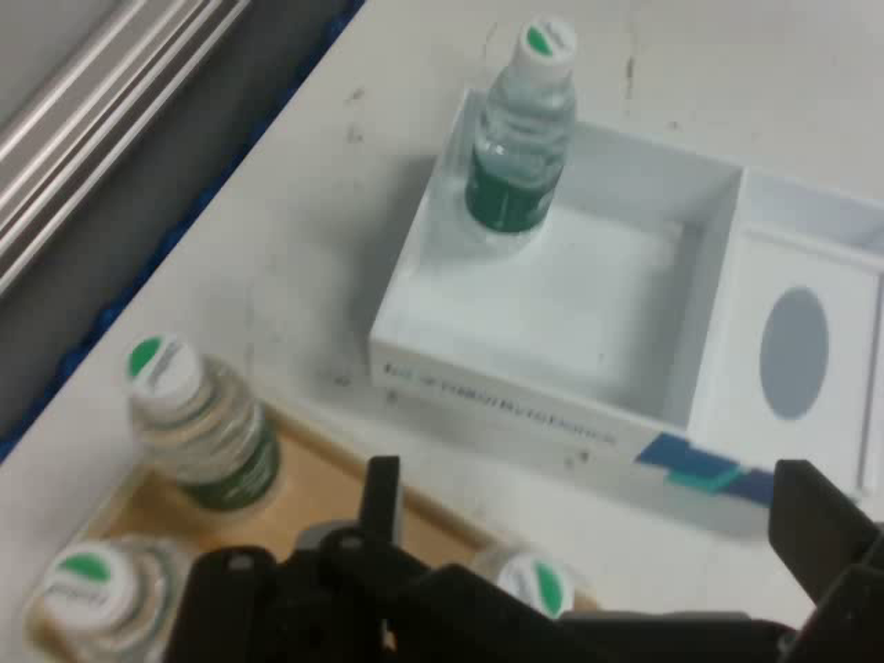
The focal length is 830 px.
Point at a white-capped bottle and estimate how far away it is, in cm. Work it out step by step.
Location: (207, 435)
Edges: (154, 466), (241, 379)
Apparent size = √((241 - 154)² + (466 - 379)²) = 123 px
Real size ≈ 5.8 cm
Depth = focal length × real size / apparent size = 830 × 5.8 / 123 = 39.1 cm
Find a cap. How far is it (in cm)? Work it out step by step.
Location: (90, 583)
Edges: (43, 587), (138, 587)
Apparent size = 138 - 43 = 95 px
Real size ≈ 3.6 cm
Depth = focal length × real size / apparent size = 830 × 3.6 / 95 = 31.5 cm
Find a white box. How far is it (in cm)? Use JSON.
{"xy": [685, 321], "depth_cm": 57.8}
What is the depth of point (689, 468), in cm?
50.8
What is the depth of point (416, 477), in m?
0.52
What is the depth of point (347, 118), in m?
0.66
